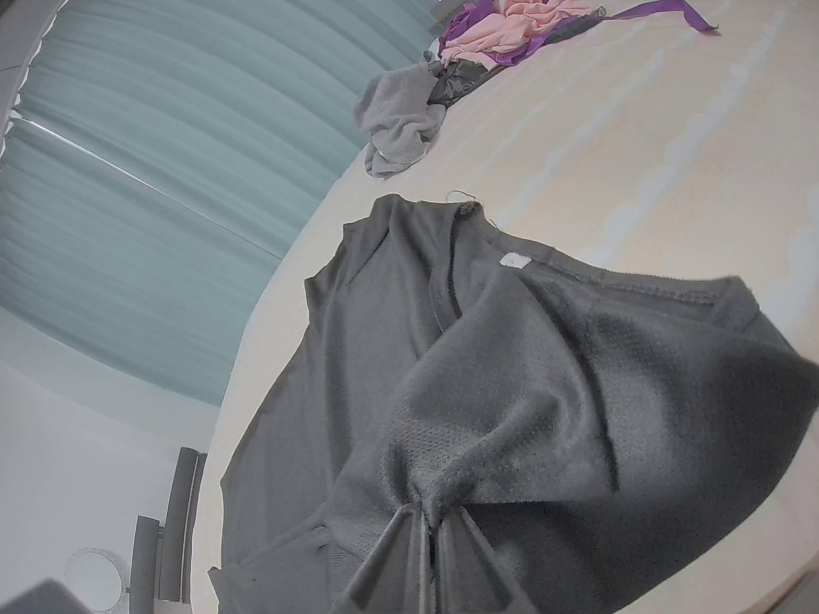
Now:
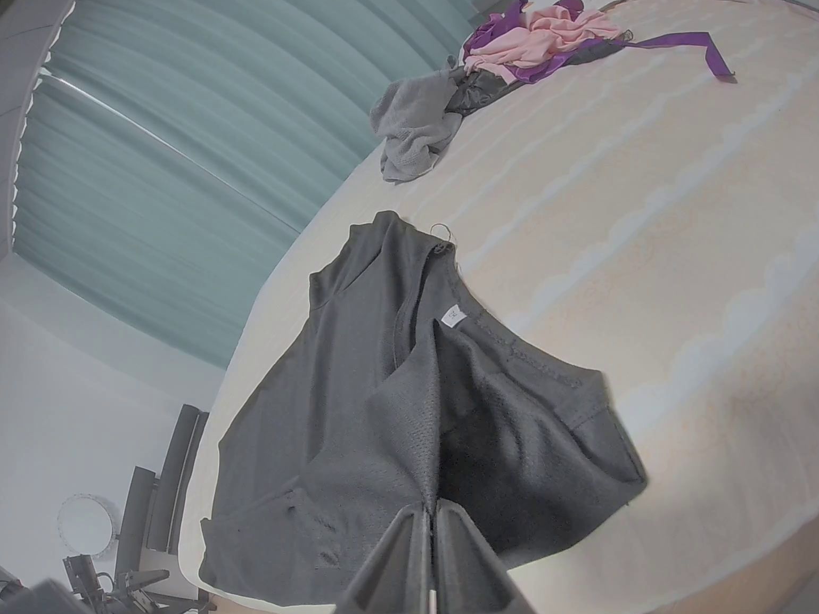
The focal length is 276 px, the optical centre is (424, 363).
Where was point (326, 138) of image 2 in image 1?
[300, 160]
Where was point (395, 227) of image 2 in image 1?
[400, 207]
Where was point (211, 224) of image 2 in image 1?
[192, 259]
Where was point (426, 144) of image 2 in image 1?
[417, 130]
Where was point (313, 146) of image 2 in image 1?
[288, 169]
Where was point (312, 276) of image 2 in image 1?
[307, 281]
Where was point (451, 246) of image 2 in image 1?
[478, 205]
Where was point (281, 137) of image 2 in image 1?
[255, 163]
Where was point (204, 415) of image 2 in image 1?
[202, 457]
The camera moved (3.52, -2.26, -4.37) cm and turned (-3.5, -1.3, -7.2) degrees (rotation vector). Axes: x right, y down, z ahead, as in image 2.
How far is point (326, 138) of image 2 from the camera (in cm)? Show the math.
Match in image 1: (300, 160)
Lens distortion: too large to triangulate
Estimated depth ≈ 117.2 cm
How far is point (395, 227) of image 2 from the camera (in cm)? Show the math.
Match in image 1: (400, 207)
Lens distortion: too large to triangulate
Estimated depth ≈ 29.3 cm
